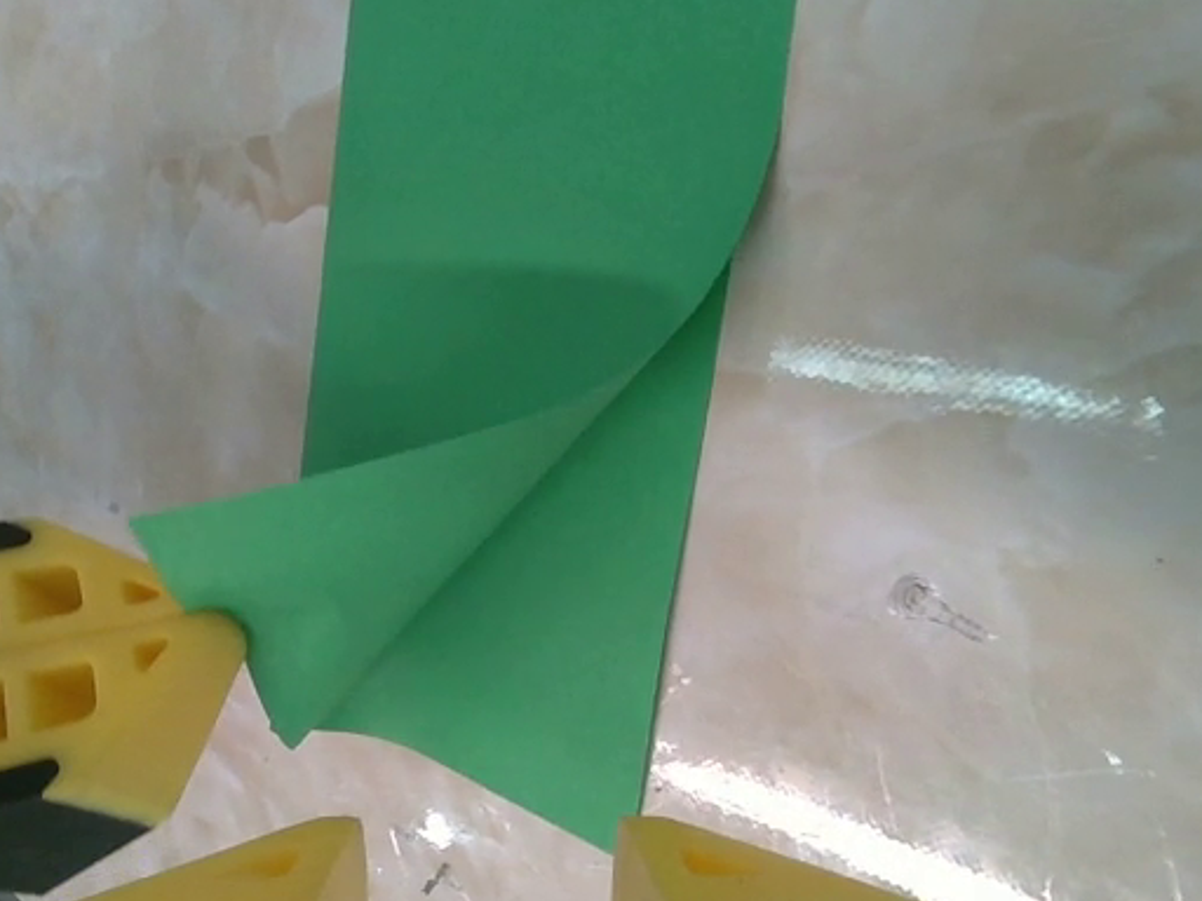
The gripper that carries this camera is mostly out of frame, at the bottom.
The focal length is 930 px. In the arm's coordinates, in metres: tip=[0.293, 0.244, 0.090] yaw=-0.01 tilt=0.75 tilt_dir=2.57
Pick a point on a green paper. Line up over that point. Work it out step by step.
Green paper: pixel (451, 594)
Spot straight below the gripper: (778, 690)
Gap right in the picture ≈ -0.071 m
Gap up in the picture ≈ 0.009 m
Picture right, in the arm's axes = (cos(yaw), sin(yaw)) = (cos(-0.01), sin(-0.01)) = (1.000, -0.010)
Picture up, in the arm's axes = (-sin(yaw), cos(yaw)) = (0.010, 1.000)
Move = gap right × picture right + gap up × picture up = -0.071 × (1.000, -0.010) + 0.009 × (0.010, 1.000) = (-0.071, 0.010) m
Target = tip + move = (0.293, 0.244) + (-0.071, 0.010) = (0.222, 0.254) m
Distance to move = √((-0.071)² + 0.010²) = 0.072 m
Lined up before moving (within 0.02 m)? 0.072 ≥ 0.02, so no
